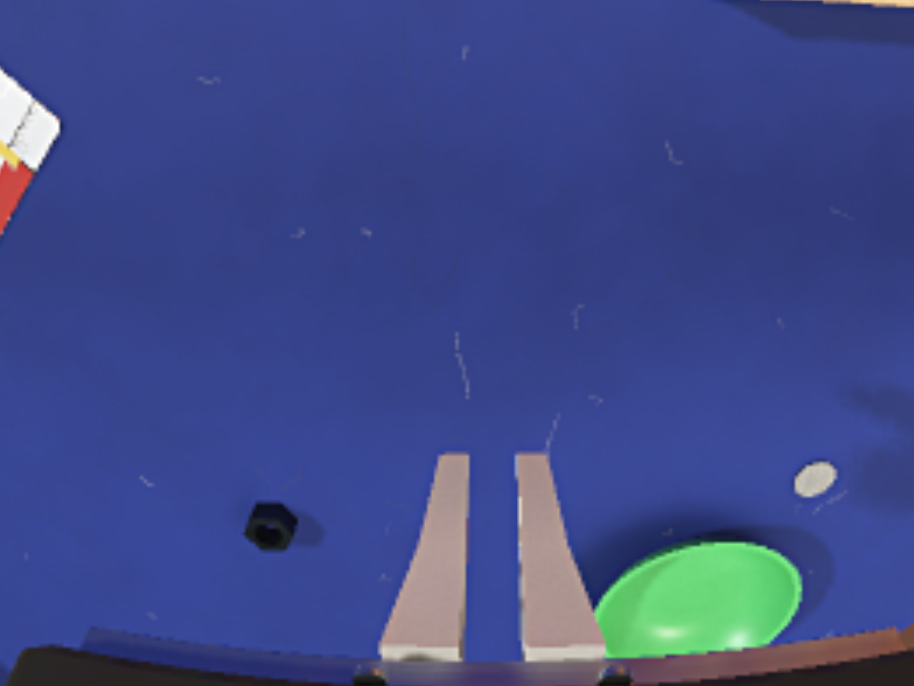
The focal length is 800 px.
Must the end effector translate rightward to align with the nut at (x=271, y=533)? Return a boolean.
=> false
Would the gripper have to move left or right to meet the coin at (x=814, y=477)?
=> right
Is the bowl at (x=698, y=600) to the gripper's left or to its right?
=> right
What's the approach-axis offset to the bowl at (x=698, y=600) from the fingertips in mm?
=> 106 millimetres
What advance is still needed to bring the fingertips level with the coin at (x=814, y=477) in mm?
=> 110 millimetres
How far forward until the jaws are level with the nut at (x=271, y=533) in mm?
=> 108 millimetres
